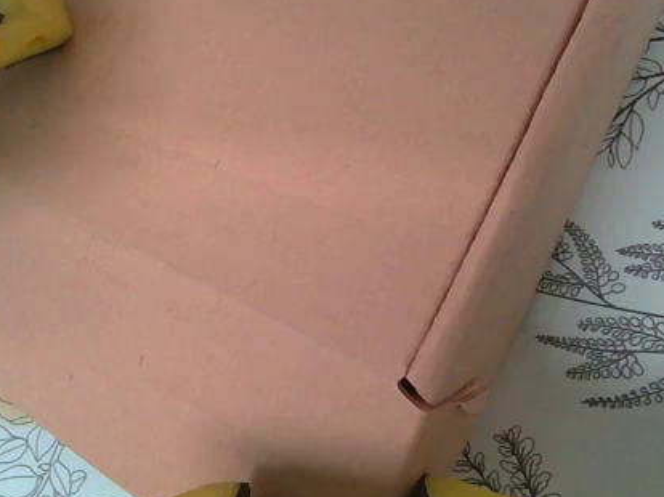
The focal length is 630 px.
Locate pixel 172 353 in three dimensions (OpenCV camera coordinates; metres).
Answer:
(-0.027, 0.017, 0.103)

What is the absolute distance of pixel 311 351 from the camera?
90 millimetres

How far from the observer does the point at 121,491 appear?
13.8 cm

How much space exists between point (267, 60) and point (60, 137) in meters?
0.046

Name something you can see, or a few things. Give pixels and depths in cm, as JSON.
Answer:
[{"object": "box", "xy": [287, 129], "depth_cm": 9.4}]

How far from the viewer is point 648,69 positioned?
0.406 ft

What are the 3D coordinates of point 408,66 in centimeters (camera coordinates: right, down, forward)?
(1.0, -2.5, 8.6)

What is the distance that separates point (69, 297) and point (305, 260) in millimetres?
51

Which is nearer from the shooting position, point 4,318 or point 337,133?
point 337,133

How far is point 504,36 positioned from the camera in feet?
0.264

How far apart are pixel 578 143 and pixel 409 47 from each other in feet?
0.095

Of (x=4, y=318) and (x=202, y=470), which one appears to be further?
(x=4, y=318)

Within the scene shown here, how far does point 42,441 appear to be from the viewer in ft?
0.488

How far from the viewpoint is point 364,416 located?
8.6 cm

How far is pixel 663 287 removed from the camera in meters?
0.112

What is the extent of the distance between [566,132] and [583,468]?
2.41 inches

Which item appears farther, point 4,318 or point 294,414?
point 4,318

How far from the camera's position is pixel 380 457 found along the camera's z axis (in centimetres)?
8.5
